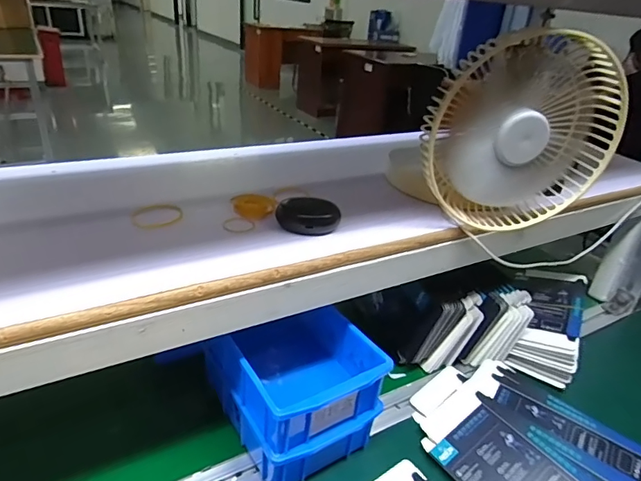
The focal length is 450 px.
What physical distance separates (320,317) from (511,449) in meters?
0.253

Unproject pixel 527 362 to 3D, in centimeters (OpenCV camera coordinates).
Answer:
(28.7, 17.0, 63.2)

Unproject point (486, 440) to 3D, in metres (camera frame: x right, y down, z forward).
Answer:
(0.187, 0.224, 0.510)

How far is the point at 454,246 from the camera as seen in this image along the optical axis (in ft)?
1.653

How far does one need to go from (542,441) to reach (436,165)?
0.327 m

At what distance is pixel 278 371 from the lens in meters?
0.509

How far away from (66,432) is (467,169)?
1.853 ft

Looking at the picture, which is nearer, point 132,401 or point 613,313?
point 132,401

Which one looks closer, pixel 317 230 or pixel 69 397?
pixel 317 230

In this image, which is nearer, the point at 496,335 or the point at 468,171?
the point at 468,171

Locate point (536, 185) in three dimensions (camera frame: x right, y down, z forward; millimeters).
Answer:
(248, -63, 522)

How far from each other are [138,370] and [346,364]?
27.6 cm

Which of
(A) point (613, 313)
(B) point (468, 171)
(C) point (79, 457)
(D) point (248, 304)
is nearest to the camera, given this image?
(D) point (248, 304)

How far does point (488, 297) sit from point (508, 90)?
0.882 feet

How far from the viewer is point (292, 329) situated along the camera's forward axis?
1.861 ft

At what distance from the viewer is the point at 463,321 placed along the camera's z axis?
0.600 metres

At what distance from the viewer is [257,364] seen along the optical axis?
510mm

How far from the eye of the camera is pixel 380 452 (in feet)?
1.661

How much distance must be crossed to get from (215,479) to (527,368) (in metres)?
0.434

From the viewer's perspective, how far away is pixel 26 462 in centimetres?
52.6

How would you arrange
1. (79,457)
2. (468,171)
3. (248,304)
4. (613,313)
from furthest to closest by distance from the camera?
(613,313), (79,457), (468,171), (248,304)

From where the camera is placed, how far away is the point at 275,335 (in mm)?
551

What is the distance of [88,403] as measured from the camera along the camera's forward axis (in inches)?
22.19
